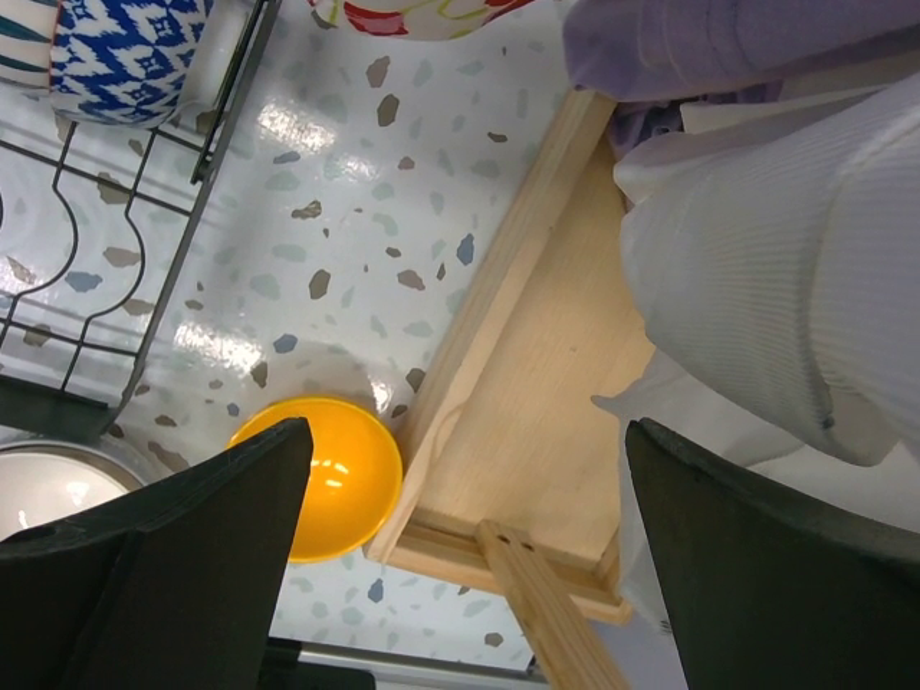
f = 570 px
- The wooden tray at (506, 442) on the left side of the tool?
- No
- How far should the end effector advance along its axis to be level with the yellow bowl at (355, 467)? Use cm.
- 10.2 centimetres in the pointing direction.
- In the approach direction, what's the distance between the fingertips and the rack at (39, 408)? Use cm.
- 9.9 centimetres forward.
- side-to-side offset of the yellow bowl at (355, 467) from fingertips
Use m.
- I'd say 0.076 metres to the left.
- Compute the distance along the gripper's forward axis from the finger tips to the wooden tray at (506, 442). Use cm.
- Looks like 14.7 centimetres.
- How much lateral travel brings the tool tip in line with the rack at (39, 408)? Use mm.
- Maybe 247 millimetres to the left.
